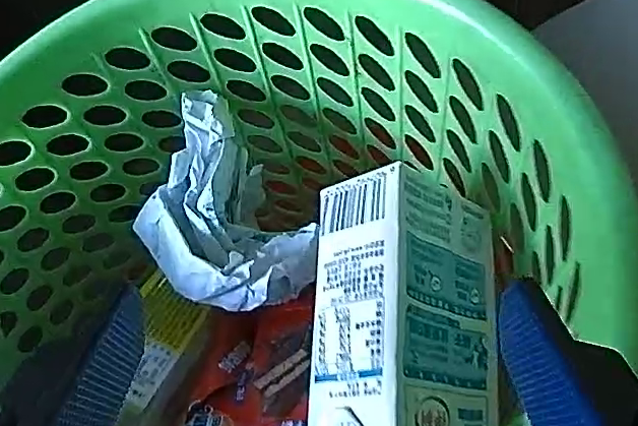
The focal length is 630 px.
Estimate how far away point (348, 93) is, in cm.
29.5
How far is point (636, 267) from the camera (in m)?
0.155
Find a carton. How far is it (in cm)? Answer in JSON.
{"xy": [405, 322], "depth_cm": 21.0}
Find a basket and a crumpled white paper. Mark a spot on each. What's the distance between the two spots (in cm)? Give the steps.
Basket: at (583, 128), depth ~ 18.5 cm
Crumpled white paper: at (216, 225), depth ~ 25.5 cm
Gap across the image ~ 13.1 cm
Depth gap = 25.5 - 18.5 = 7.0 cm
Straight-line distance = sqrt(gap across the image**2 + depth gap**2) = sqrt(13.1**2 + 7.0**2) = 14.9 cm
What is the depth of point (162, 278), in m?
0.294
